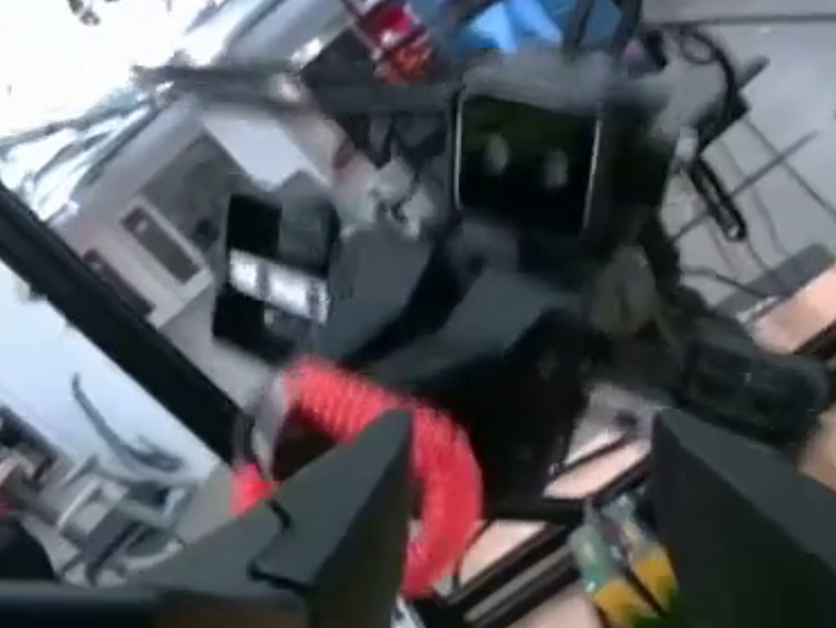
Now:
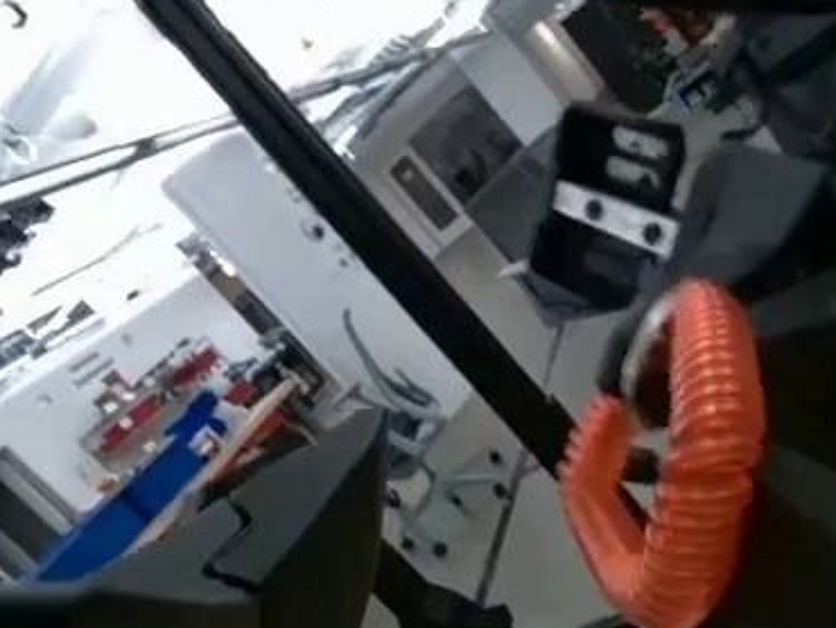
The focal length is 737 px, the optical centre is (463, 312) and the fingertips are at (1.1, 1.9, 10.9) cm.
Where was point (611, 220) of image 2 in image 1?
[278, 291]
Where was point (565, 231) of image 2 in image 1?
[240, 302]
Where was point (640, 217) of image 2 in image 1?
[304, 287]
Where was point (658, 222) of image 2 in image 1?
[316, 292]
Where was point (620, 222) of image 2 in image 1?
[287, 292]
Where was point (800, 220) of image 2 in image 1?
[419, 286]
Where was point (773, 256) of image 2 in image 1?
[399, 318]
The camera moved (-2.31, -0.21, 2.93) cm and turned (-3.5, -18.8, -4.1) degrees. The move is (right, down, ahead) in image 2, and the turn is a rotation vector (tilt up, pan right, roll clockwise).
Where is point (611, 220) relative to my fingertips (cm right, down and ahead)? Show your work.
In image 1: (278, 291)
Lens distortion: small
Corrected for the turn = (278, 291) rotated by (3.5, 18.8, 4.1) degrees = (527, 242)
Shift in x = 527 - 611 = -84 px
Pixels from centre = 527 - 463 = 64 px
Depth = (focal length * move right - pixels from centre * move ahead) / shift = (737 * (-2.31) - 64 * 2.93) / (-84) = (-1702.47 - 187.52) / (-84) = -1889.99 / (-84) = 22.5 cm
Right of the camera = (x - centre x) * depth / focal length = (611 - 463) * 22.5 / 737 = 4.5 cm
Down from the camera = (y - centre y) * depth / focal length = (220 - 312) * 22.5 / 737 = -2.8 cm
From the fingertips = (right, down, depth) - fingertips = (4.5, -2.8, 22.5) - (1.1, 1.9, 10.9) = (3.4, -4.7, 11.6) cm
If I closed now, would that point be between the fingertips? no
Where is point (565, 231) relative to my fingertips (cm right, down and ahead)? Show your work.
In image 1: (240, 302)
Lens distortion: small
Corrected for the turn = (240, 302) rotated by (3.5, 18.8, 4.1) degrees = (491, 251)
Shift in x = 491 - 565 = -74 px
Pixels from centre = 491 - 463 = 28 px
Depth = (focal length * move right - pixels from centre * move ahead) / shift = (737 * (-2.31) - 28 * 2.93) / (-74) = (-1702.47 - 82.04) / (-74) = -1784.51 / (-74) = 24.1 cm
Right of the camera = (x - centre x) * depth / focal length = (565 - 463) * 24.1 / 737 = 3.3 cm
Down from the camera = (y - centre y) * depth / focal length = (231 - 312) * 24.1 / 737 = -2.6 cm
From the fingertips = (right, down, depth) - fingertips = (3.3, -2.6, 24.1) - (1.1, 1.9, 10.9) = (2.2, -4.5, 13.2) cm
If I closed now, would that point be between the fingertips? no
